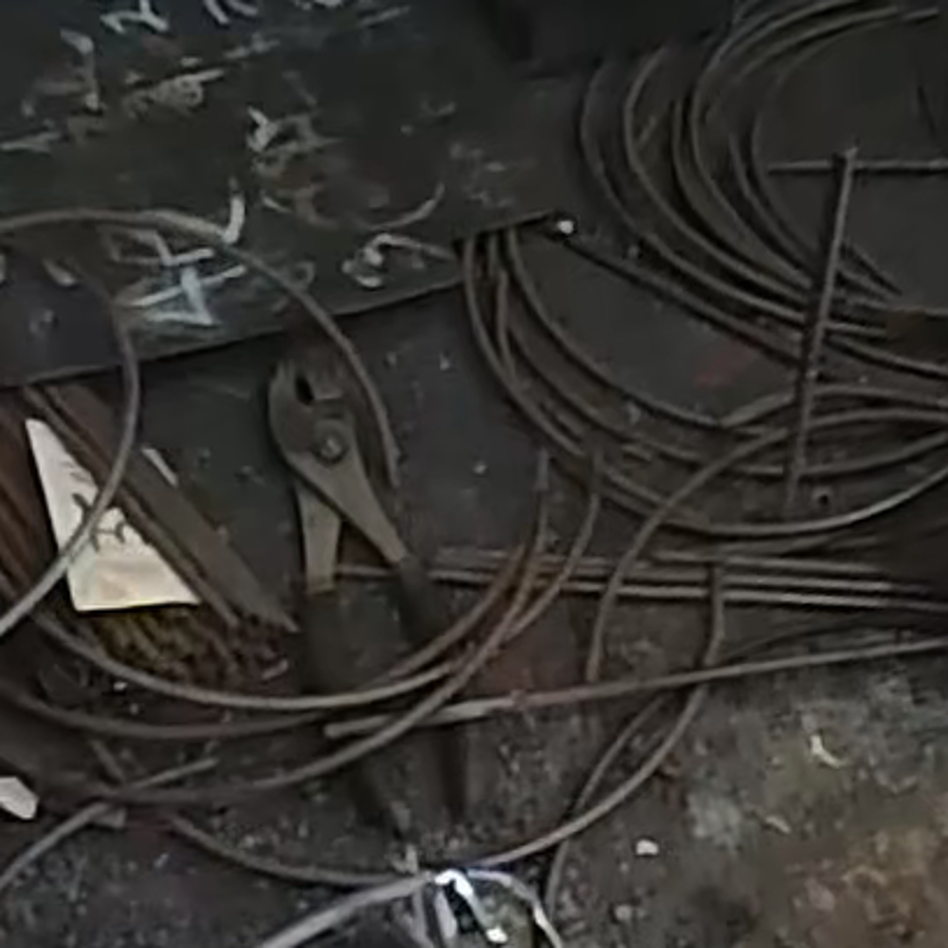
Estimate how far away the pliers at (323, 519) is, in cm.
55.7
